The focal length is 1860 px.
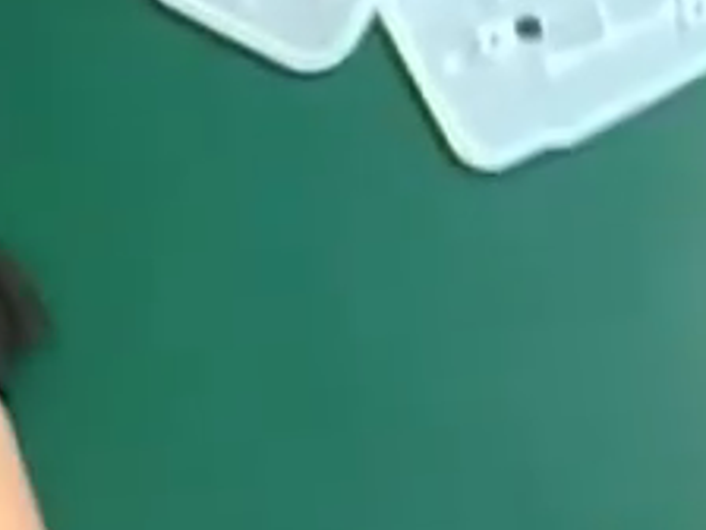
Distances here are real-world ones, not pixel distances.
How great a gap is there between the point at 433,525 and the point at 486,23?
0.089 metres

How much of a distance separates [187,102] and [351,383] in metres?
0.058

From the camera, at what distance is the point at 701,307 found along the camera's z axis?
1.056 feet

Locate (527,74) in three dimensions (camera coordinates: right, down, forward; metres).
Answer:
(0.031, -0.034, 0.329)

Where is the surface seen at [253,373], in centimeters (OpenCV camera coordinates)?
(-1.8, 1.9, 33.0)

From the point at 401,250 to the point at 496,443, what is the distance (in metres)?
0.037

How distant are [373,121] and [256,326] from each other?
0.042 metres

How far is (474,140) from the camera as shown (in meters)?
0.326

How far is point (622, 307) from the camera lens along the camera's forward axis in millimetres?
323

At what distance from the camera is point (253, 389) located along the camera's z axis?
330 millimetres

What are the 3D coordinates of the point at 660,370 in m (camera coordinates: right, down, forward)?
(0.053, 0.018, 0.322)

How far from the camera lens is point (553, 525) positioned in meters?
0.324

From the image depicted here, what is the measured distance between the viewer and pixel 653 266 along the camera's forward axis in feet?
1.060

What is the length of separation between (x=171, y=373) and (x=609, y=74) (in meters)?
0.094

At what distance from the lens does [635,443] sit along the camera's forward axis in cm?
32.3

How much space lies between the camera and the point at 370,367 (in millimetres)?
329

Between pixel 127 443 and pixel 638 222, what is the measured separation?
98 mm

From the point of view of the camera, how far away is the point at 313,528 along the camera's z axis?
1.078ft
